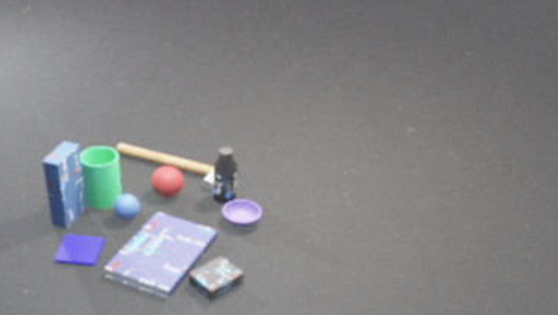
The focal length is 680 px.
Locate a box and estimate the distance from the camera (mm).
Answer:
(216, 277), 1296 mm

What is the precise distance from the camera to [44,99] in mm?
1944

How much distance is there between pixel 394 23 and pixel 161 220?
1502 mm

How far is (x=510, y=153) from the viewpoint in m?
1.86

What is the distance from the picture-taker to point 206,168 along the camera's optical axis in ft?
5.38

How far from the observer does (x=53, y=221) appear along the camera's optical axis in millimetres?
1432

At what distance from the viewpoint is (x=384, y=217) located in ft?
5.13

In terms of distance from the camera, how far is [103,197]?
149.1 cm

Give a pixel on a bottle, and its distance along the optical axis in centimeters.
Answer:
(225, 177), 152.4 centimeters

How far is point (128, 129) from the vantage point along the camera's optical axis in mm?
1826

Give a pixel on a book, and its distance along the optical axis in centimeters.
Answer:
(161, 255), 135.1 centimeters

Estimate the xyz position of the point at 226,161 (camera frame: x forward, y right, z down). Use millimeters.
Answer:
(1516, -121, 10)

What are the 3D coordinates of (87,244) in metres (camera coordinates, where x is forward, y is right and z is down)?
(1.380, -0.405, 0.182)

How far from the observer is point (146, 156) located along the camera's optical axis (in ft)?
5.51

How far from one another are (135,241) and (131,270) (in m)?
0.09
